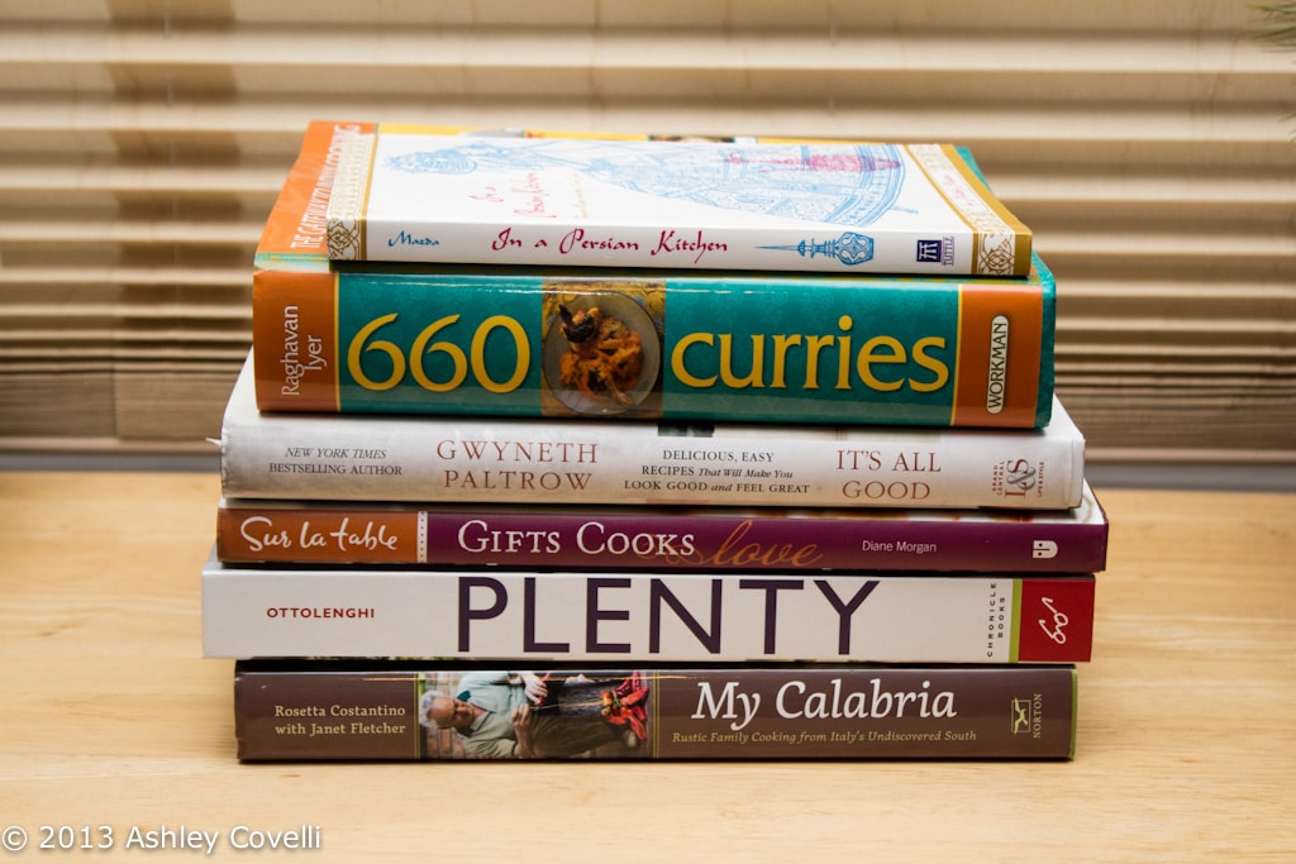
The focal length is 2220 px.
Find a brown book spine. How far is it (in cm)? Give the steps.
Pixel: (656, 712)
Endpoints: (234, 712), (1071, 712)
Apparent size = 1071 - 234 = 837 px
True size ~ 26.1 cm
Depth = focal length * true size / apparent size = 2220 * 26.1 / 837 = 69.2 cm
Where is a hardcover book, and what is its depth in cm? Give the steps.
Pixel: (643, 612)
Endpoints: (203, 606), (1090, 619)
Apparent size = sqrt((1090 - 203)**2 + (619 - 606)**2) = 887 px
True size ~ 27.5 cm
Depth = focal length * true size / apparent size = 2220 * 27.5 / 887 = 68.8 cm
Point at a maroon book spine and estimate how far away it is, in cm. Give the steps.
Pixel: (663, 539)
Endpoints: (217, 533), (1104, 539)
Apparent size = sqrt((1104 - 217)**2 + (539 - 533)**2) = 887 px
True size ~ 27.2 cm
Depth = focal length * true size / apparent size = 2220 * 27.2 / 887 = 68.1 cm
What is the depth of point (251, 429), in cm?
66.6
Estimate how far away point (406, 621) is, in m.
0.683
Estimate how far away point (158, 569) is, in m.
0.809
